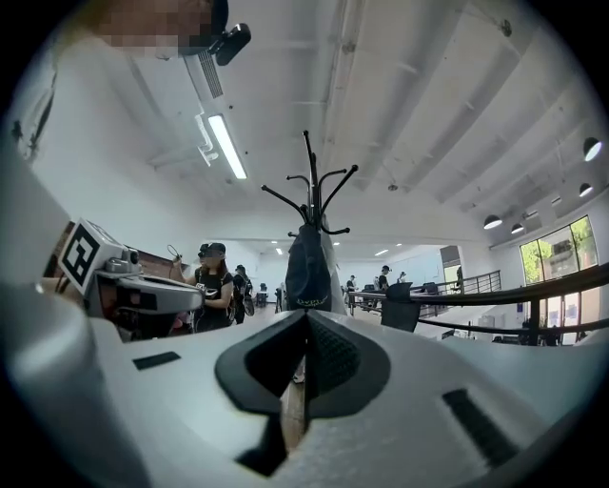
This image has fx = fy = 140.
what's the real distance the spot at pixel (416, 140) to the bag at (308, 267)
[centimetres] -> 329.6 centimetres
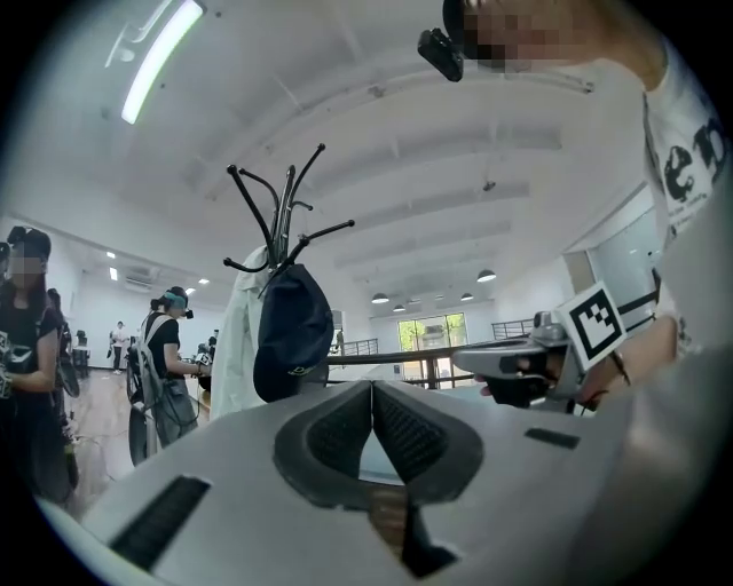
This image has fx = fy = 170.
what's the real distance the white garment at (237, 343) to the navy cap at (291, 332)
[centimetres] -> 28.6 centimetres
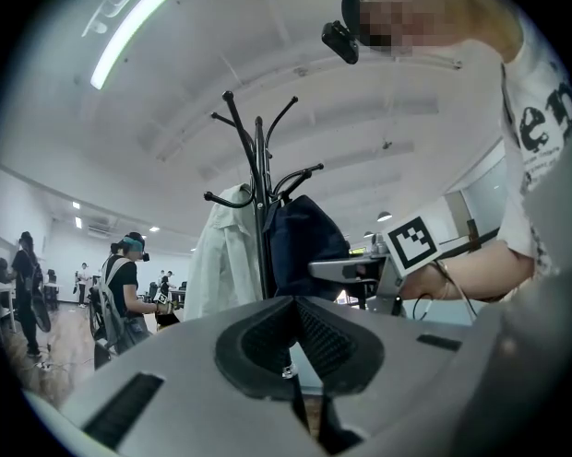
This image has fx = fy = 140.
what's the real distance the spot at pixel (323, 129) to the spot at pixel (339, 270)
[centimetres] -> 295.7 centimetres
